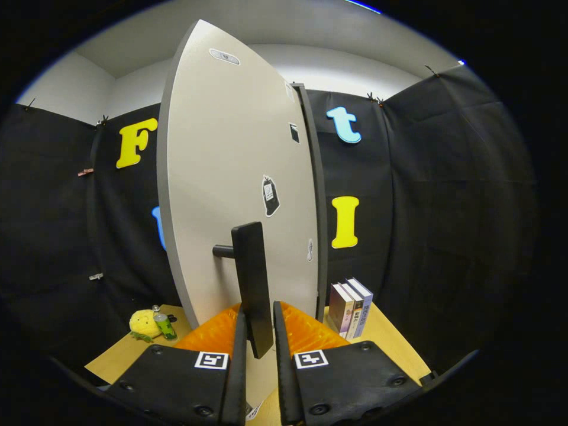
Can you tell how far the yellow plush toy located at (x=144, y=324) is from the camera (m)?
About 0.457 metres
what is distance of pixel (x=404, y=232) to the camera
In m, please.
About 0.885 metres
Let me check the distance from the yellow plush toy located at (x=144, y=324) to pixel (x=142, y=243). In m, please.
About 0.449 metres
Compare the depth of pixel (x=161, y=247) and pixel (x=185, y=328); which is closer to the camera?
Pixel (x=185, y=328)
